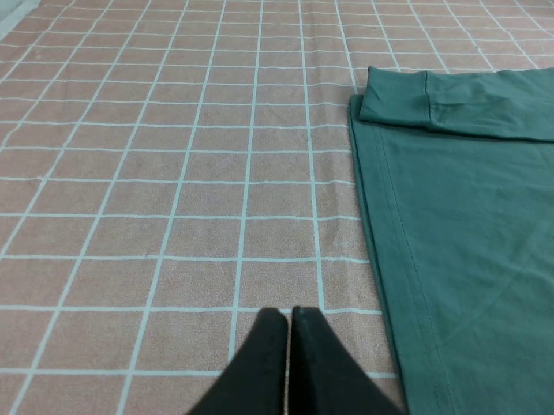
Which is nearer in depth, the surface at (532, 78) or the surface at (427, 307)?
Answer: the surface at (427, 307)
Could you tell me how far apart the surface at (50, 222) and the surface at (397, 56) really are?
Answer: around 39.2 cm
Which lies at a shorter distance from the camera: the surface at (397, 56) or the surface at (50, 222)?
Answer: the surface at (50, 222)
What's the depth to the surface at (387, 200)?
Answer: around 36.4 cm
How far into the scene is the surface at (360, 247), counting from the camera?
Answer: around 33.0 cm
What is the distance between the camera and the surface at (157, 276)?
Answer: around 31.1 cm
How far are the surface at (532, 78) and the surface at (427, 307) from each other?
Answer: around 33.2 cm
